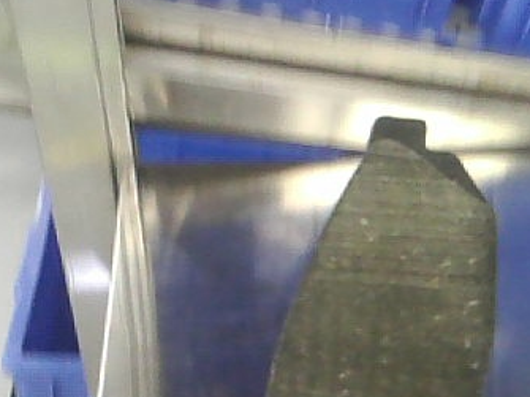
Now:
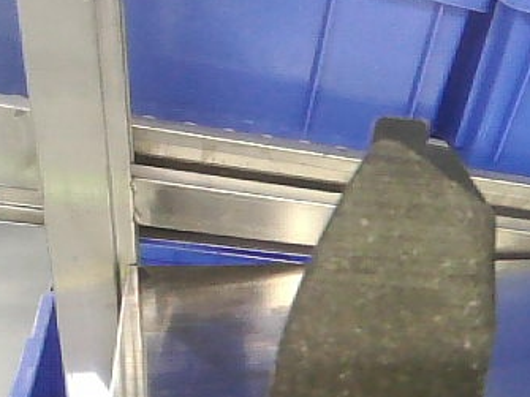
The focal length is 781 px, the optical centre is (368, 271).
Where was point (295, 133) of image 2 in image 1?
[302, 2]
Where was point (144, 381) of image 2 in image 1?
[146, 296]
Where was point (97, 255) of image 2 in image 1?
[90, 149]
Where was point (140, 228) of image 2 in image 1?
[135, 122]
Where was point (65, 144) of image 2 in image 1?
[47, 29]
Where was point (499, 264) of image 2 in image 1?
[520, 160]
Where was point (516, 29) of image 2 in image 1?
out of view
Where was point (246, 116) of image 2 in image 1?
out of view
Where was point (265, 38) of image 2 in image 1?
out of view
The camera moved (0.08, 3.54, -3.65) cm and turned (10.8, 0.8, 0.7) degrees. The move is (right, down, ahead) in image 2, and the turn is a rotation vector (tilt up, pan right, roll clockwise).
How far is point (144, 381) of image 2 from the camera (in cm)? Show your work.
Match in image 1: (146, 296)
Lens distortion: small
Without the rotation = (146, 296) rotated by (-10.8, -0.8, -0.7) degrees = (130, 449)
Shift in y = 449 - 381 = 68 px
Pixels from centre = 449 - 271 = 178 px
Depth = (focal length * move down - pixels from centre * move ahead) / shift = (781 * 3.54 - 178 * (-3.65)) / 68 = (2764.74 - (-649.7)) / 68 = 3414.44 / 68 = 50.2 cm
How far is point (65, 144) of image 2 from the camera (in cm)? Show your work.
Match in image 1: (47, 29)
Lens distortion: small
Without the rotation = (47, 29) rotated by (-10.8, -0.8, -0.7) degrees = (45, 186)
Shift in y = 186 - 144 = 42 px
Pixels from centre = 186 - 271 = -85 px
Depth = (focal length * move down - pixels from centre * move ahead) / shift = (781 * 3.54 - (-85) * (-3.65)) / 42 = (2764.74 - 310.25) / 42 = 2454.49 / 42 = 58.4 cm
